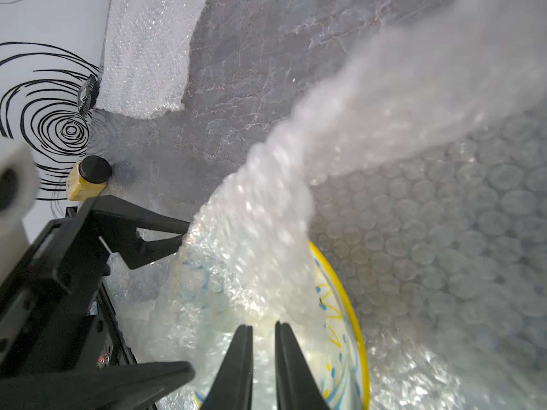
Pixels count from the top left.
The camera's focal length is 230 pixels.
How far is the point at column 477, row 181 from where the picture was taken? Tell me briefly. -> The depth of the point at column 477, row 181 is 10.6 centimeters.
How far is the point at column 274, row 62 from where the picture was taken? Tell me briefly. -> The depth of the point at column 274, row 62 is 17.5 centimeters.
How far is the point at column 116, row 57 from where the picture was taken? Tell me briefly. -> The depth of the point at column 116, row 57 is 36.2 centimeters.
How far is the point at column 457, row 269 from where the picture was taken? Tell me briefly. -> The depth of the point at column 457, row 269 is 10.9 centimeters.
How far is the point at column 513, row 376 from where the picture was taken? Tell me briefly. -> The depth of the point at column 513, row 376 is 9.8 centimeters.
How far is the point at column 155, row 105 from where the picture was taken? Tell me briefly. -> The depth of the point at column 155, row 105 is 25.2 centimeters.
